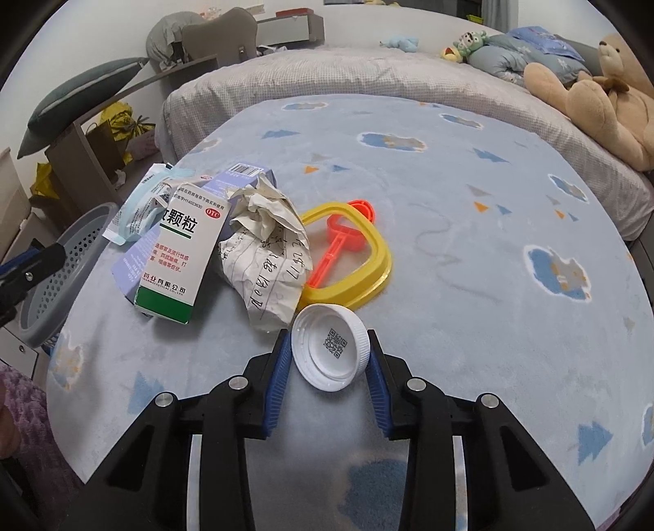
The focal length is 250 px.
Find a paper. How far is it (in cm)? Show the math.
Pixel: (266, 259)
Edge pixels: (225, 277), (306, 233)
Size in the image = sqrt((306 - 225)^2 + (277 - 233)^2) = 92 px
Actual size: about 4.4 cm
Depth = focal length * actual size / size in the image = 250 * 4.4 / 92 = 12.0 cm
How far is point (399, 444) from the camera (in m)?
0.100
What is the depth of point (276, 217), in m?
0.109
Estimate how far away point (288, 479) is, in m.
0.092
